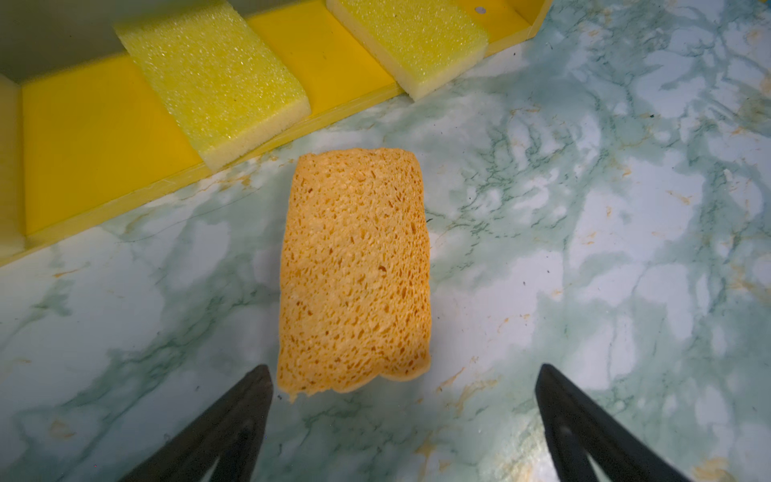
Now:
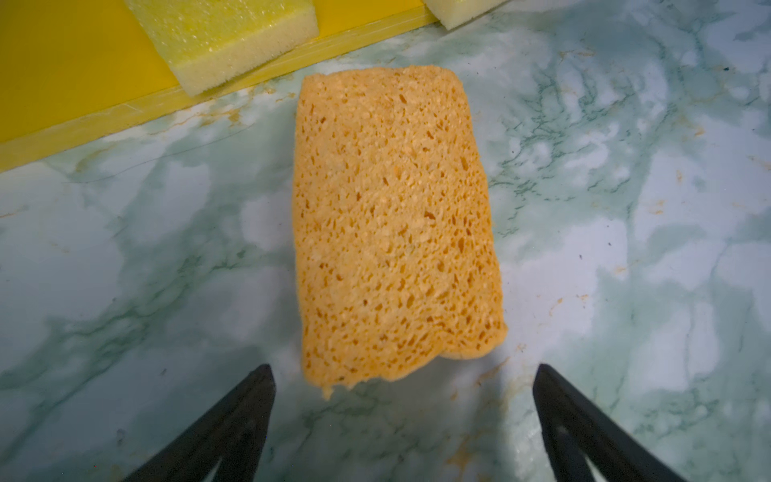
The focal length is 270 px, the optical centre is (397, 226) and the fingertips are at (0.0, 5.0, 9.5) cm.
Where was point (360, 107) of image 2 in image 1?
[340, 180]
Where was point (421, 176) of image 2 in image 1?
[379, 237]
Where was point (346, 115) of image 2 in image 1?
[328, 186]
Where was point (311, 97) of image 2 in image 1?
[303, 172]
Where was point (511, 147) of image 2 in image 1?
[468, 194]
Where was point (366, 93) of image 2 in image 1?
[345, 169]
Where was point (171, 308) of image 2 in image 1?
[201, 338]
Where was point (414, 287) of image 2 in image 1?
[364, 323]
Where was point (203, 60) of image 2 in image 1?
[223, 145]
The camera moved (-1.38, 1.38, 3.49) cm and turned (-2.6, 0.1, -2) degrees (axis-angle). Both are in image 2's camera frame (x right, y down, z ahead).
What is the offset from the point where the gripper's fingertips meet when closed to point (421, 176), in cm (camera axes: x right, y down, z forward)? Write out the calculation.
Match in image 1: (379, 237)
Lens distortion: small, but non-square pixels can throw off triangulation
Estimated depth ≈ 10.4 cm
Right of the camera = (x - centre x) · depth / focal length = (421 - 397) · 10.4 / 270 = 0.9 cm
Down from the camera = (y - centre y) · depth / focal length = (176 - 226) · 10.4 / 270 = -1.9 cm
From the fingertips = (right, down, depth) - fingertips = (0.9, -1.9, 10.4) - (0.0, 5.0, 9.5) = (0.9, -6.9, 0.9) cm
Between the fingers? no
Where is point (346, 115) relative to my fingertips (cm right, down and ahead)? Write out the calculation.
Match in image 1: (328, 186)
Lens distortion: small
Corrected for the turn = (328, 186) rotated by (2.6, -0.1, 2) degrees = (329, 171)
Parallax in y = 171 - 115 = 56 px
Pixels from centre = 171 - 226 = -55 px
Depth = (focal length · move down - pixels from centre · move ahead) / parallax = (270 · 1.38 - (-55) · 3.49) / 56 = (372.6 - (-191.95)) / 56 = 564.55 / 56 = 10.1 cm
Right of the camera ≈ -1.9 cm
Down from the camera ≈ -3.9 cm
From the fingertips = (right, down, depth) - fingertips = (-1.9, -3.9, 10.1) - (0.0, 5.0, 9.5) = (-1.9, -8.9, 0.6) cm
Between the fingers? no
